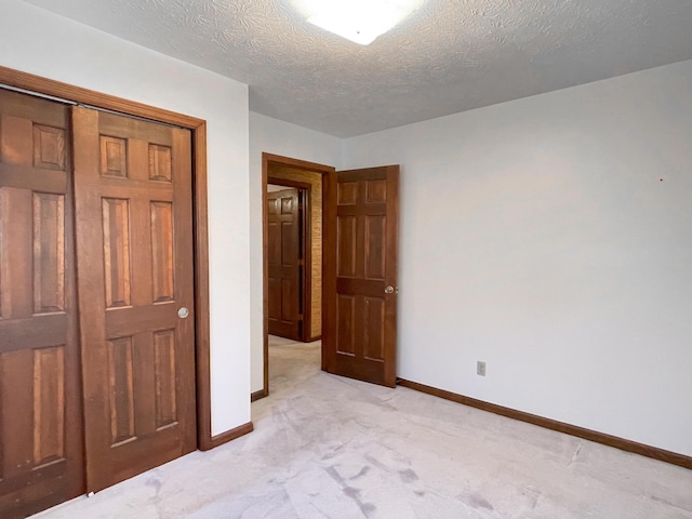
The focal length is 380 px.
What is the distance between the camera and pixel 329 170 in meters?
3.98

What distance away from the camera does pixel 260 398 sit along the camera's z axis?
11.0ft

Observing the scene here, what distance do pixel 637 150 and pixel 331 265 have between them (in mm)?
2709

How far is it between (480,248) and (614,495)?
6.00ft

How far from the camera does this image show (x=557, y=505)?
201 cm

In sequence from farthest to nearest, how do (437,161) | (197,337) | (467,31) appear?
(437,161), (197,337), (467,31)

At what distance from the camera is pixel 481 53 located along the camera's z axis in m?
2.21

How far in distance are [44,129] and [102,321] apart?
3.35 feet

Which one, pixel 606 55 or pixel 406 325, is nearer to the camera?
pixel 606 55

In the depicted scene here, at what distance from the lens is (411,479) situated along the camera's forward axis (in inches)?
87.2

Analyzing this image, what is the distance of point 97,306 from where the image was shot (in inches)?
80.6

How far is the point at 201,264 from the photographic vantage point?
8.02ft

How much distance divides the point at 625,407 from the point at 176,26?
358 centimetres

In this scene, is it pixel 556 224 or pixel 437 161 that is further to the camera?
pixel 437 161

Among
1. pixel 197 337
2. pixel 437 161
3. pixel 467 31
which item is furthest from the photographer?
pixel 437 161

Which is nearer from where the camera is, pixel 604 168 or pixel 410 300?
pixel 604 168

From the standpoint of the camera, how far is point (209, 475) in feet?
7.34

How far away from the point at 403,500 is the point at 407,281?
1.99 m

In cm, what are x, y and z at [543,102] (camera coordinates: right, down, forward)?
(149, -119, 285)

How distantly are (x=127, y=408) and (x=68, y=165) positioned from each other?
1367 mm

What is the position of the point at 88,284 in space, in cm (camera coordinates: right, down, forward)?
(-137, 14, 201)

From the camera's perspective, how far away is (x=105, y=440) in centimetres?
209

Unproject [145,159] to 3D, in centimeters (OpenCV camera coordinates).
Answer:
(-117, -58, 219)
